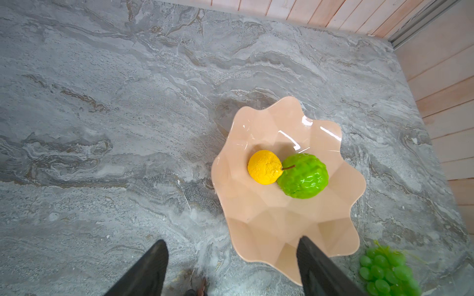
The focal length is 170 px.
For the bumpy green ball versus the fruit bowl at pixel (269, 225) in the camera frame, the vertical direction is up.
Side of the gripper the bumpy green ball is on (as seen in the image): right
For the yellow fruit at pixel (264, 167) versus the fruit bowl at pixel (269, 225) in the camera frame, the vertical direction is up.
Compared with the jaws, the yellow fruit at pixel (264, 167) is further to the right in the image.
